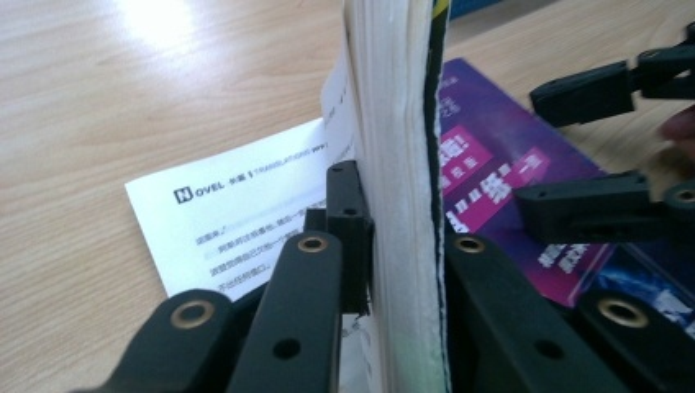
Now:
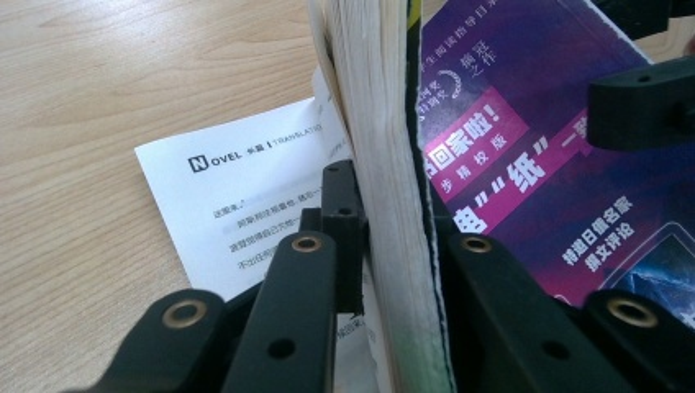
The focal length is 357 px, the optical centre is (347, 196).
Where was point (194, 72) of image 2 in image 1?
[219, 101]
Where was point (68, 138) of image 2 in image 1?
[107, 155]
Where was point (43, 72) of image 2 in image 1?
[95, 101]
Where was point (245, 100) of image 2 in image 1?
[261, 125]
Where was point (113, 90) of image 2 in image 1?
[149, 116]
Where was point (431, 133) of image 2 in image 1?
hidden
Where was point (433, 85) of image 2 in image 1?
hidden
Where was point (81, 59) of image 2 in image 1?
[126, 90]
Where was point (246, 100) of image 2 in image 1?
[262, 125]
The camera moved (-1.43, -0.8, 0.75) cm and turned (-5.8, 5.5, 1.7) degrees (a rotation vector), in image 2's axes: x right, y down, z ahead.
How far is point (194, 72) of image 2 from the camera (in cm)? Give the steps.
In image 1: (219, 101)
Lens distortion: small
Corrected for the turn = (219, 101) rotated by (5.8, -5.5, -1.7) degrees = (170, 61)
Disparity in x = 170 - 194 = -24 px
Pixels from centre = 170 - 347 = -177 px
Depth = (focal length * move right - pixels from centre * move ahead) / disparity = (357 * (-1.43) - (-177) * 0.75) / (-24) = (-510.51 - (-132.75)) / (-24) = -377.76 / (-24) = 15.7 cm
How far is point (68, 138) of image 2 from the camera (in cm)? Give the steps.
In image 1: (107, 155)
Lens distortion: small
Corrected for the turn = (107, 155) rotated by (5.8, -5.5, -1.7) degrees = (47, 122)
Disparity in x = 47 - 68 = -21 px
Pixels from centre = 47 - 347 = -300 px
Depth = (focal length * move right - pixels from centre * move ahead) / disparity = (357 * (-1.43) - (-300) * 0.75) / (-21) = (-510.51 - (-225)) / (-21) = -285.51 / (-21) = 13.6 cm
